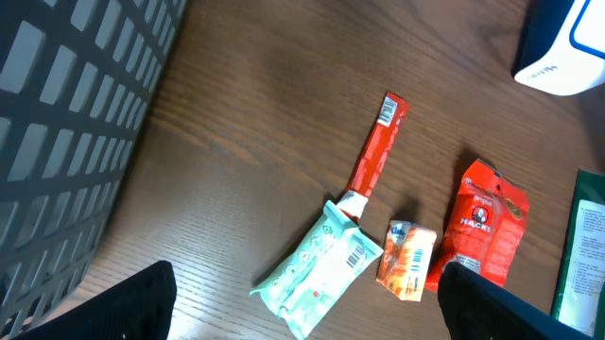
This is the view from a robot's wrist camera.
1. Is the width of the red stick pack at (393, 111) above 4 cm? (Y/N)
N.
2. How much length does the red stick pack at (393, 111) have?
14.8 cm.
3. what's the real distance the package at (488, 218) to the red stick pack at (393, 111)
15.6 cm.
